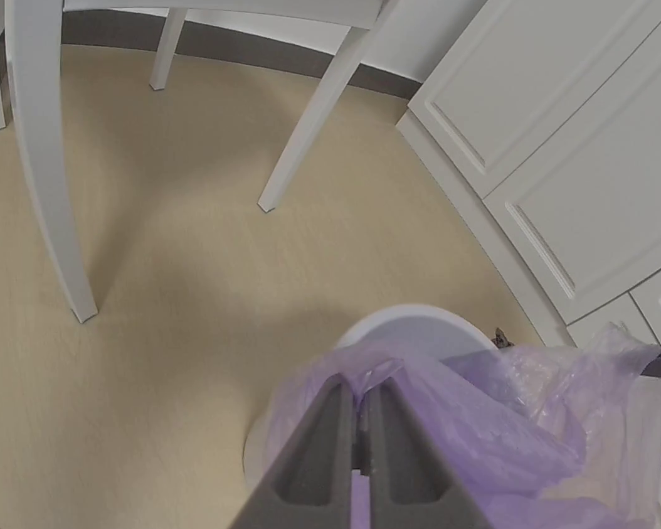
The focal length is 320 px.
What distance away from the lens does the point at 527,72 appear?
24.74 inches

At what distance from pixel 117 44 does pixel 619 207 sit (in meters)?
1.205

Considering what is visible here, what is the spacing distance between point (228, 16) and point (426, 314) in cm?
82.2

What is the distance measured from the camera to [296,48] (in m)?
0.803

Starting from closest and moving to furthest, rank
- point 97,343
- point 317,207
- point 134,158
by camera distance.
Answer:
point 97,343, point 134,158, point 317,207

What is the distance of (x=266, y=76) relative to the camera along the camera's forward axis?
0.801 metres

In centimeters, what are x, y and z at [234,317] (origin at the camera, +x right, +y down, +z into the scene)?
(-13.1, 7.5, 44.6)

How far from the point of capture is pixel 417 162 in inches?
37.25

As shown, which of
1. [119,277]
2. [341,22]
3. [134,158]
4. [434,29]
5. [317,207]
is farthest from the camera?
[434,29]

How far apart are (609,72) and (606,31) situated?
99mm

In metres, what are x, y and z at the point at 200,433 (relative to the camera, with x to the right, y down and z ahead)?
(-0.151, 0.199, 0.353)

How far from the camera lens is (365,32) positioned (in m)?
0.314

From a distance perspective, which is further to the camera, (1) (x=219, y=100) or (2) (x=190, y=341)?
(1) (x=219, y=100)

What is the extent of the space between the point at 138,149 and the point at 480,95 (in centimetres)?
82.5

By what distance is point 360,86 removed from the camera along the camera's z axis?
105.3 cm

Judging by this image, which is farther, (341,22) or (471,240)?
(471,240)

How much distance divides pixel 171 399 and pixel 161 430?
3.8 cm

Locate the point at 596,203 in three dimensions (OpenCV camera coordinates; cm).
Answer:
(60.1, -11.8, 58.9)

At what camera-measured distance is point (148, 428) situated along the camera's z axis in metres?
0.328

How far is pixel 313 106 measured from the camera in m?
0.406

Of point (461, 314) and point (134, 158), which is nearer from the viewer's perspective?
point (134, 158)

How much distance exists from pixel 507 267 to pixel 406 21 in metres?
0.834

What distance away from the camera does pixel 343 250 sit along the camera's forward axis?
0.610 m
